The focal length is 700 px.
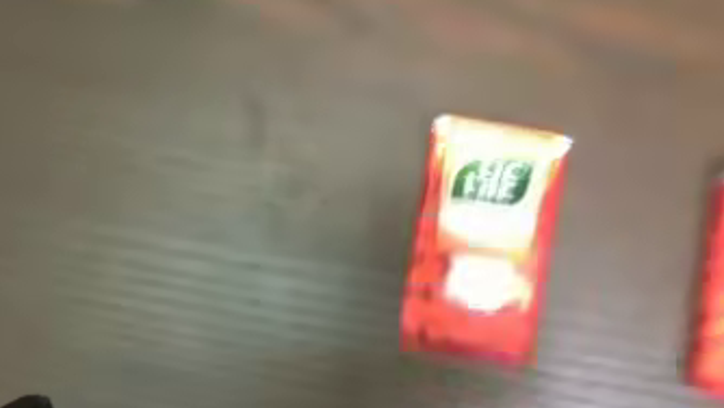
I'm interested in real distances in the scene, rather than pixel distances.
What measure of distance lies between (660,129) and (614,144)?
0.048 feet

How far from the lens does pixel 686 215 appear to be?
204 millimetres

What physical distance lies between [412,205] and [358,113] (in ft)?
0.104

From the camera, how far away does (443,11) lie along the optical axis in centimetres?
21.2

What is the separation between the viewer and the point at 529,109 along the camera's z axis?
208 millimetres

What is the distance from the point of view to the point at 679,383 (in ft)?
0.654

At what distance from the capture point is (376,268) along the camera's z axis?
0.205 metres

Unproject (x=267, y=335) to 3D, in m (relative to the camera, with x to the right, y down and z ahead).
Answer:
(-0.027, 0.038, 0.203)

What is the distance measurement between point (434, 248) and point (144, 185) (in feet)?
0.286

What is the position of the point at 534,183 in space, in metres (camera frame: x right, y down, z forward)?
(0.049, -0.006, 0.196)

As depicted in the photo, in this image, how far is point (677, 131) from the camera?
0.206 m

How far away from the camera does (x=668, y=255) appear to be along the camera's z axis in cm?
20.3

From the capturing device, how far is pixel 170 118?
21.1cm

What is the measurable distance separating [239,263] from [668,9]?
150mm

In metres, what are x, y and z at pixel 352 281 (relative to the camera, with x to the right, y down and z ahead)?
(-0.003, 0.022, 0.204)

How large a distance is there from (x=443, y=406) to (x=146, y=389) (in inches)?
3.33

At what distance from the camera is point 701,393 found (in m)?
0.199
